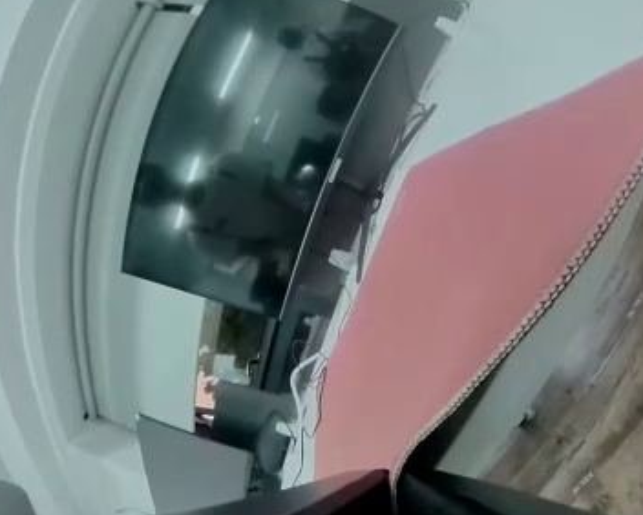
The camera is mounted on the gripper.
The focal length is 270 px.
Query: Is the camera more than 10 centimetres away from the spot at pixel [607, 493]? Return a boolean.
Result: True
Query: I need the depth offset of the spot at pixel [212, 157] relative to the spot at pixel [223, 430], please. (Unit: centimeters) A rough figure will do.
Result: Around -27 centimetres
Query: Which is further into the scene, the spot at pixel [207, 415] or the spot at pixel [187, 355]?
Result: The spot at pixel [207, 415]
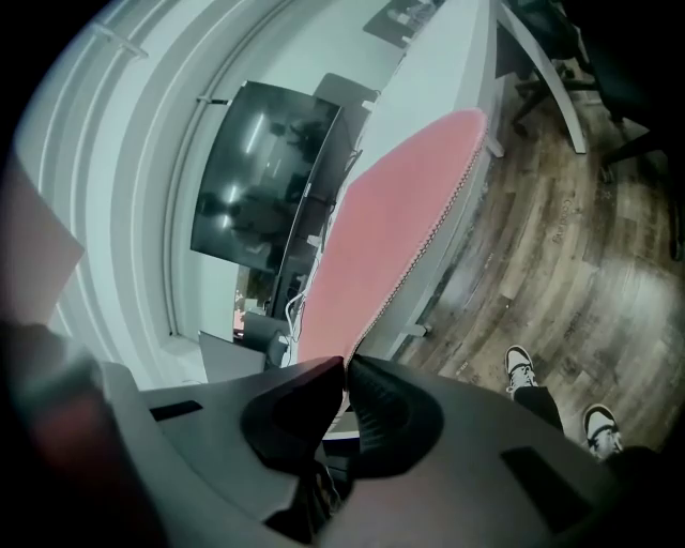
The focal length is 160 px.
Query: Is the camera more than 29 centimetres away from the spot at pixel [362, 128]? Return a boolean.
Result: True
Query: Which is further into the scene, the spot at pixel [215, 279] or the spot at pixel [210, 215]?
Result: The spot at pixel [215, 279]
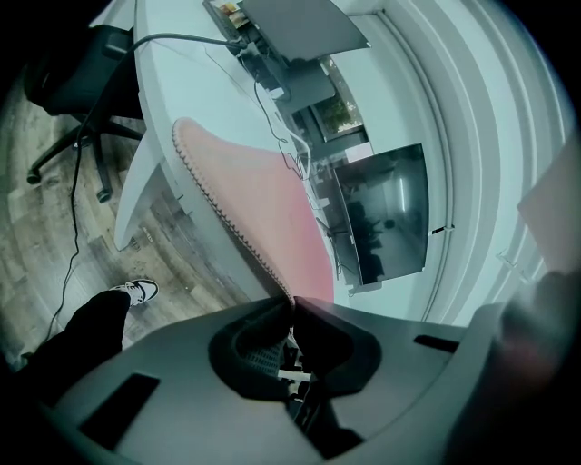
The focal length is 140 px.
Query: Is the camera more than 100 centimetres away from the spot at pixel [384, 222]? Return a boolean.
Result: False
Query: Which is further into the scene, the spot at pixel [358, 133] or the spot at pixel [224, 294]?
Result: The spot at pixel [224, 294]
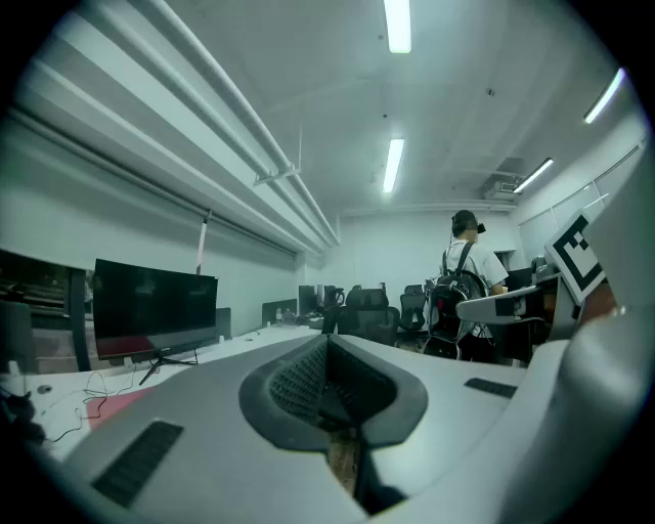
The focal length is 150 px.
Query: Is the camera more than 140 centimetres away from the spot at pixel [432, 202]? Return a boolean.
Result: True
